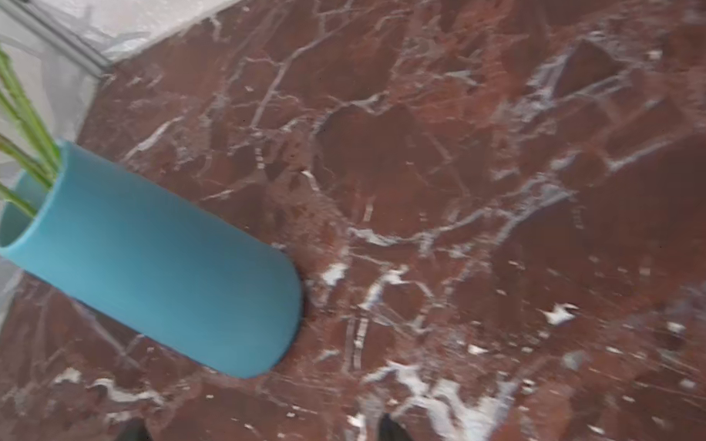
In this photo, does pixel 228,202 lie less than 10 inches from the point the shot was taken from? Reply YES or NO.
NO
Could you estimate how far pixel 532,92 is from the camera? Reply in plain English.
It's roughly 15.4 inches from the lens.
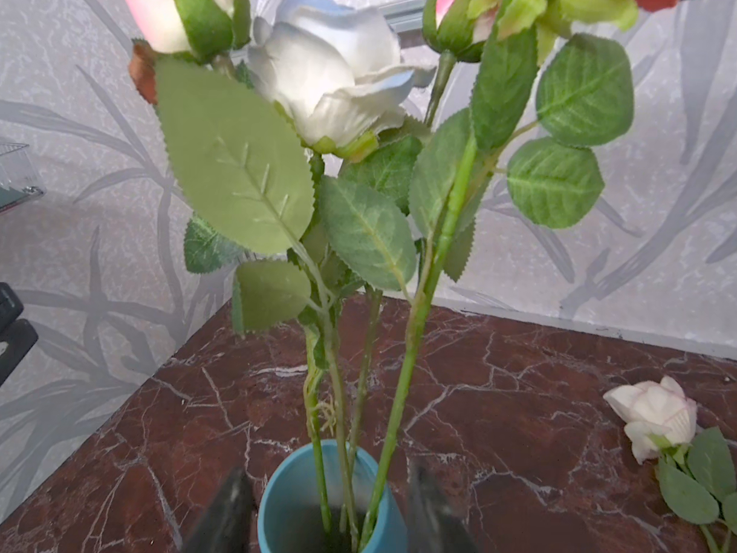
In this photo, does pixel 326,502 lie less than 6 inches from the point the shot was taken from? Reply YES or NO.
NO
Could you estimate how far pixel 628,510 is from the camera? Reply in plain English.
It's roughly 16.0 inches from the lens.
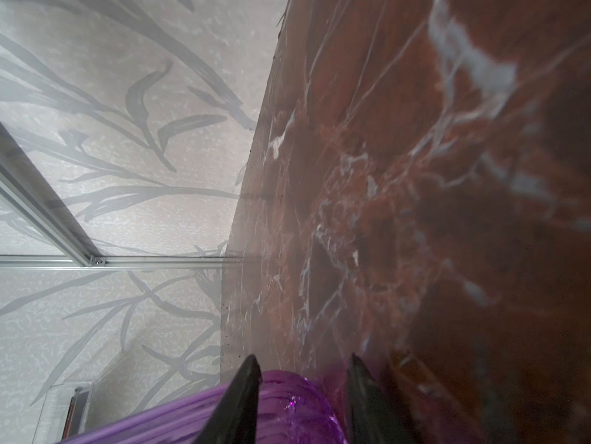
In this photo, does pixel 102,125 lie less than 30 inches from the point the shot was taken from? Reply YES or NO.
YES
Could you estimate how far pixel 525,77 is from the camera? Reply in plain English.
It's roughly 2.1 inches from the lens.
